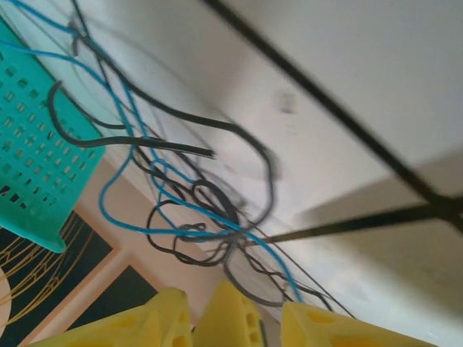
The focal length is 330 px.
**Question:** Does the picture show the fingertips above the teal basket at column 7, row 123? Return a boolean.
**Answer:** False.

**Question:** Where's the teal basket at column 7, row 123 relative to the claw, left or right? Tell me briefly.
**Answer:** To reach the teal basket at column 7, row 123, the hand has to go left.

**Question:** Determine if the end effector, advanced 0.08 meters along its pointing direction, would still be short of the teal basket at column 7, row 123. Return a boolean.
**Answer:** true

